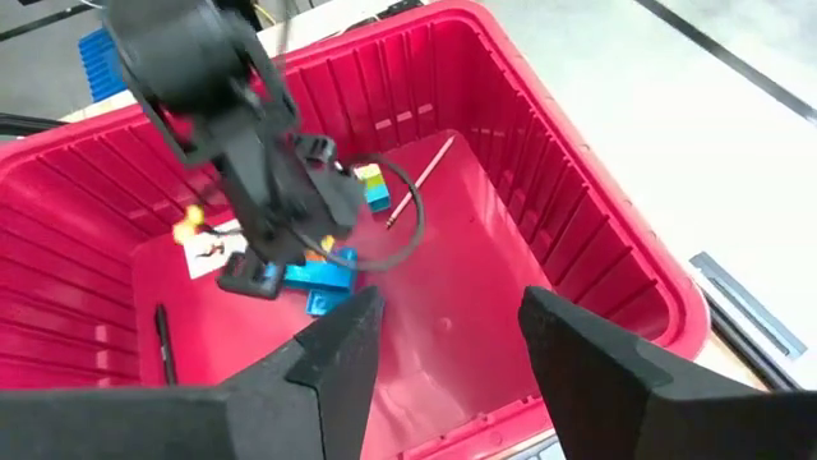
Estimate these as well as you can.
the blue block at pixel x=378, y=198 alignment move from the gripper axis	Left: 5.9 centimetres, down: 9.3 centimetres
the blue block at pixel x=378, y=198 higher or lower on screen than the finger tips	Higher
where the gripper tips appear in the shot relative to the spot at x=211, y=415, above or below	Above
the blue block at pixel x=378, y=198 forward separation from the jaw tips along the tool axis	41.6 centimetres
